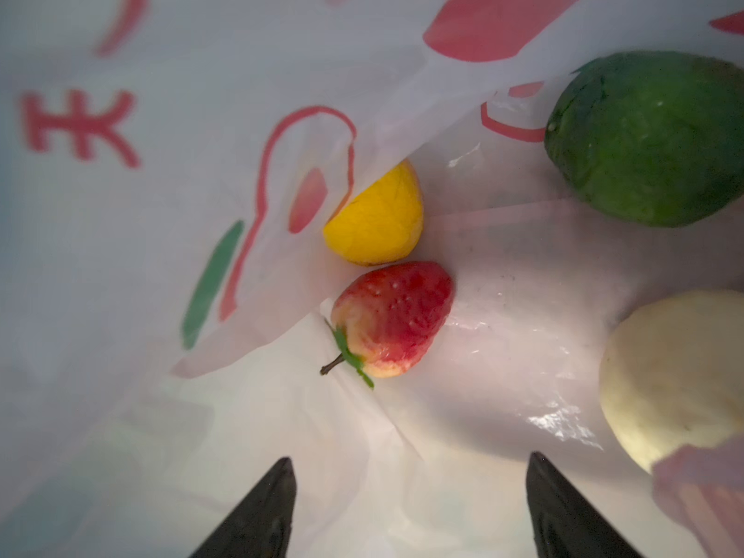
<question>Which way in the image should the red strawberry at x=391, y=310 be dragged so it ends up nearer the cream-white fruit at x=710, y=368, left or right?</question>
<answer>Right.</answer>
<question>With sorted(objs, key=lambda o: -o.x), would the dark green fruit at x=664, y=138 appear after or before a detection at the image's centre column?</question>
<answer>Before.</answer>
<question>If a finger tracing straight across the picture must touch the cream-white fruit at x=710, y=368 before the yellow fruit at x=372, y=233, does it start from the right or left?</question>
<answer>Right.</answer>
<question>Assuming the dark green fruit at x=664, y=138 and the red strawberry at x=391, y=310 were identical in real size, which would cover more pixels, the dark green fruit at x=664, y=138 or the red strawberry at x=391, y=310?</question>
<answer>The dark green fruit.</answer>
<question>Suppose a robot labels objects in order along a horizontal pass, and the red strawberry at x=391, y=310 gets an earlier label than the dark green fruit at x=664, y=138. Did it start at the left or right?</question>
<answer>Left.</answer>
